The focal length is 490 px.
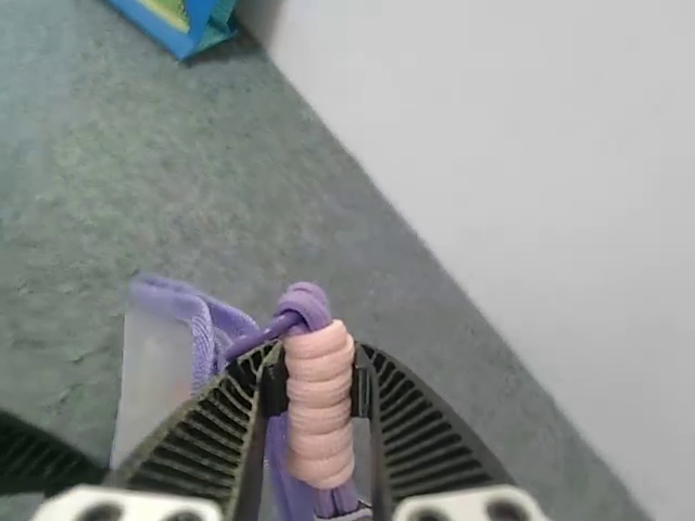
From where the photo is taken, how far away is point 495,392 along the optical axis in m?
0.472

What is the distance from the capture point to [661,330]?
0.418 meters

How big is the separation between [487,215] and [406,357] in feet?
0.530

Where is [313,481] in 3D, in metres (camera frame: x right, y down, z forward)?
(-0.007, 0.057, 0.126)

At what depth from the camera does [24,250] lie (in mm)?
379

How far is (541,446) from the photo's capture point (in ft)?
1.504

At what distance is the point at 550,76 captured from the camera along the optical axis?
39.6 cm

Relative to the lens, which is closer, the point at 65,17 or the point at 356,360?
the point at 356,360

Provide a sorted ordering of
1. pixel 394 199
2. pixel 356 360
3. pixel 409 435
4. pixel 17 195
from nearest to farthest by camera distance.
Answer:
pixel 409 435, pixel 356 360, pixel 17 195, pixel 394 199

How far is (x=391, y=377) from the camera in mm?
112

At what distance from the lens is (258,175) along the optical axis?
50.4cm

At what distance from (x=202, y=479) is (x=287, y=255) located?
38.6cm

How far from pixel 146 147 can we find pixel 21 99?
11.3 centimetres

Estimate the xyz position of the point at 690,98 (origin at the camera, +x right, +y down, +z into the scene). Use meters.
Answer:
(0.242, -0.109, 0.342)

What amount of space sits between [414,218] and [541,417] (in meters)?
0.235

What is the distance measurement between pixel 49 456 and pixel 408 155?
1.407 feet

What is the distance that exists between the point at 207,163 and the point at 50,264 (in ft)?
0.563

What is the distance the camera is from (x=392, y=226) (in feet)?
1.761

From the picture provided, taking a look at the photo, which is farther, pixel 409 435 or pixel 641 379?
pixel 641 379

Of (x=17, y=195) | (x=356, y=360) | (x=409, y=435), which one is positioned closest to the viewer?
(x=409, y=435)

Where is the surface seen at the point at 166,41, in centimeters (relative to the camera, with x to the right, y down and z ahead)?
(-19.1, -23.3, 54.0)

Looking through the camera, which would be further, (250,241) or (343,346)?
(250,241)

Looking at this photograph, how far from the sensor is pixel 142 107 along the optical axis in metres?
0.493
